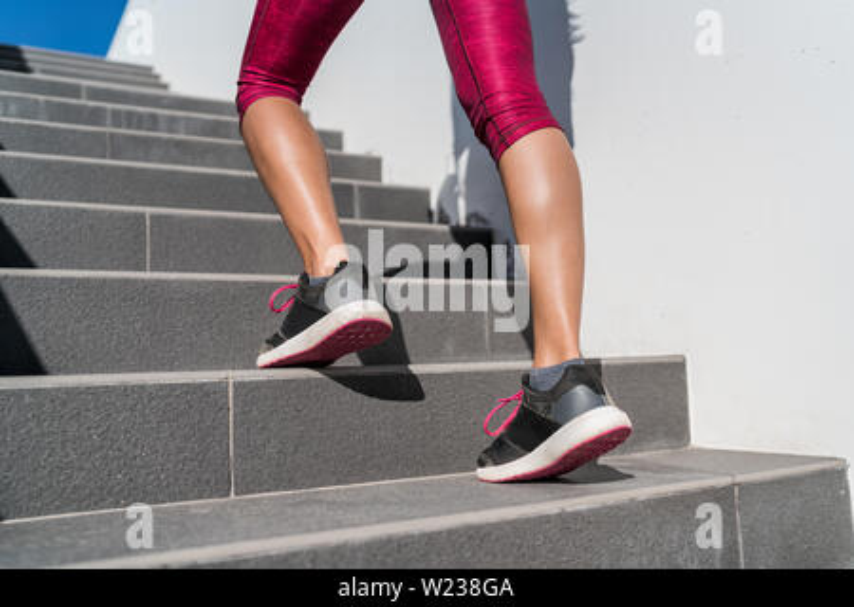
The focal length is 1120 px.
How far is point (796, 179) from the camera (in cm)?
196.0
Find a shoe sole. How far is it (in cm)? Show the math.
Location: (566, 446)
Edges: (484, 480), (629, 420)
Span in pixels = sqrt((629 - 484)^2 + (480 - 420)^2) = 157 px
Actual span ≈ 22.0 cm
Distance = focal length * actual span / span in pixels = 1120 * 22.0 / 157 = 156.9 cm
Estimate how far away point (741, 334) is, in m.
2.07
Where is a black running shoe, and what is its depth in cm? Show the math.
Location: (553, 429)
Edges: (479, 465), (612, 403)
Span in pixels = sqrt((612 - 479)^2 + (465 - 403)^2) = 147 px
Actual span ≈ 21.0 cm
Distance = focal length * actual span / span in pixels = 1120 * 21.0 / 147 = 160.0 cm
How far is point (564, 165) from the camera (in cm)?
162.7
